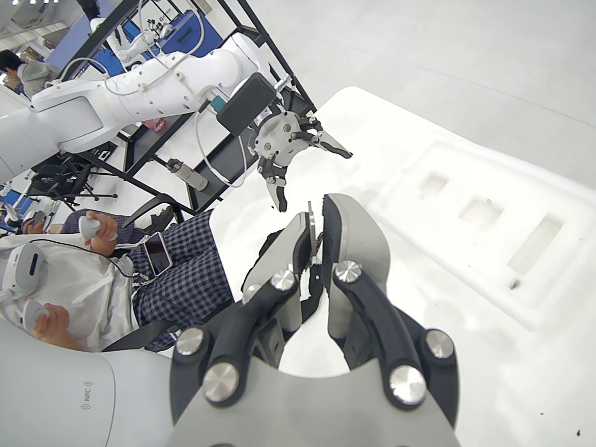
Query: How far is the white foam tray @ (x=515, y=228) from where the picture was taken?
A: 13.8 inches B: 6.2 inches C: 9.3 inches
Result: A
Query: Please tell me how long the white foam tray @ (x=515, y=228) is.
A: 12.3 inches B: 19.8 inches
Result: A
